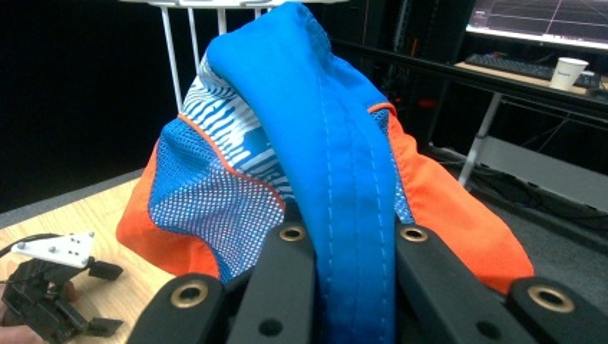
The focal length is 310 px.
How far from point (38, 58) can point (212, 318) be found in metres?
1.633

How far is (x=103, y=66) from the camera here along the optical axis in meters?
1.409

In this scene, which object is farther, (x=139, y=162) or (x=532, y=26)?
(x=139, y=162)

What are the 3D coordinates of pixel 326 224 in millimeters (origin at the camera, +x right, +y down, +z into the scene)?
(5, 12, 72)

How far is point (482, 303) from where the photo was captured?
5.4 centimetres

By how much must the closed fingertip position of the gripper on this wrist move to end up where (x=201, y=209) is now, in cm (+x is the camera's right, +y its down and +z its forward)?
(-5.1, 0.9, 1.5)

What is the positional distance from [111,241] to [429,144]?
2.091 meters

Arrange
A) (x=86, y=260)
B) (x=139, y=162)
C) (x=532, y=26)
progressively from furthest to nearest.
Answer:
(x=139, y=162), (x=532, y=26), (x=86, y=260)

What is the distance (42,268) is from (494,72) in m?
1.403

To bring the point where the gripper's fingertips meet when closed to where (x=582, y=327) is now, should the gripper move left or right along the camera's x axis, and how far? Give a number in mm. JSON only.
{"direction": "right", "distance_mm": 36}

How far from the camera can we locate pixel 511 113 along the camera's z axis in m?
1.582

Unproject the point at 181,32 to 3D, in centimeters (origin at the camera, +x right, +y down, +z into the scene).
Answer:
(-64.4, -73.6, 163.6)

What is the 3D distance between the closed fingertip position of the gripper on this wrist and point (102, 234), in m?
0.592

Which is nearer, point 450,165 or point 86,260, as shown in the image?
point 86,260

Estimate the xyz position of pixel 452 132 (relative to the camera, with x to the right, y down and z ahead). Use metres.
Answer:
(1.008, -0.264, 2.103)

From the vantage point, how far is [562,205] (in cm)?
174.5

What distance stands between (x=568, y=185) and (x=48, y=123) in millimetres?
2322

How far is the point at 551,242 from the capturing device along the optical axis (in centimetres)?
150.2

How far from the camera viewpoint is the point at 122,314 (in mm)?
438

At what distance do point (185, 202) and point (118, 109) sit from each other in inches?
66.51

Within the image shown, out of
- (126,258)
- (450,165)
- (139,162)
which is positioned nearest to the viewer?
(126,258)

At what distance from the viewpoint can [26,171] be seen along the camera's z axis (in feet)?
4.552

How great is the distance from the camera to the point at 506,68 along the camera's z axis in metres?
1.189

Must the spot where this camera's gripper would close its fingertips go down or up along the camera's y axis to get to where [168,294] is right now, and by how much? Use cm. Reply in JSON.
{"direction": "down", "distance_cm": 1.7}

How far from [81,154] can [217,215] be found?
1.739m

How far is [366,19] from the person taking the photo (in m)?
1.937

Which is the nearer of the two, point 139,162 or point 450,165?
point 139,162
